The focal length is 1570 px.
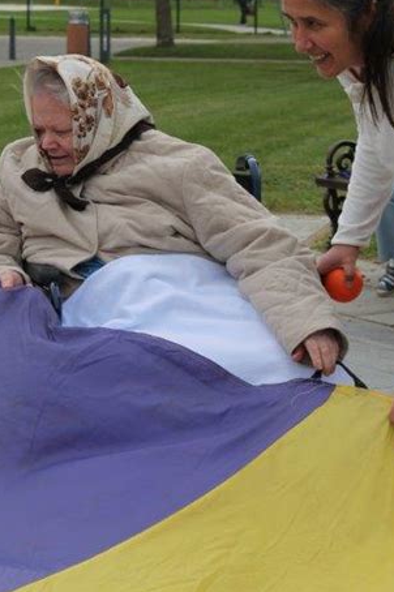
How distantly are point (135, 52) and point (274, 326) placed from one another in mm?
25099

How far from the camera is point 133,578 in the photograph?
335cm

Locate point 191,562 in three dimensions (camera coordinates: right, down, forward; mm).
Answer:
(-12, 571, 3382)

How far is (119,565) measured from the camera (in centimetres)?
339

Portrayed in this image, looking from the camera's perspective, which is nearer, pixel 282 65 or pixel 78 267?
pixel 78 267

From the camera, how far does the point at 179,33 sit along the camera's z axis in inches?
1534

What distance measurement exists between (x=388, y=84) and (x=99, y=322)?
43.3 inches

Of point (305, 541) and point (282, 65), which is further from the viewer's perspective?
point (282, 65)

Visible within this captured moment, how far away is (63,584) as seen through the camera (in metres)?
3.36

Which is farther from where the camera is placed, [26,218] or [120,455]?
[26,218]

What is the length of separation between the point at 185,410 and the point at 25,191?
115 cm

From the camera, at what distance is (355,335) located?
7.41 metres

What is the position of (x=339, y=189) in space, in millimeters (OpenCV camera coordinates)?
(757, -564, 8296)

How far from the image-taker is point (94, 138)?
4493mm

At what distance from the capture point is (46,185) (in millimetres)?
4573

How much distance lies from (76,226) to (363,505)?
4.60ft

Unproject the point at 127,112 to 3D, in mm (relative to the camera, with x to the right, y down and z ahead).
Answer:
(-206, -540, 4614)

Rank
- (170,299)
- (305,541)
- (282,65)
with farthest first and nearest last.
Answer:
(282,65)
(170,299)
(305,541)

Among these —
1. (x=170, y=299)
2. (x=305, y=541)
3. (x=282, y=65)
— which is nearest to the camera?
(x=305, y=541)

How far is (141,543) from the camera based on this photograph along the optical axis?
3443mm

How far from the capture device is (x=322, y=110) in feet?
60.2

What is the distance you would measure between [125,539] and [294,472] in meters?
0.41

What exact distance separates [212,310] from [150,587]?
38.1 inches
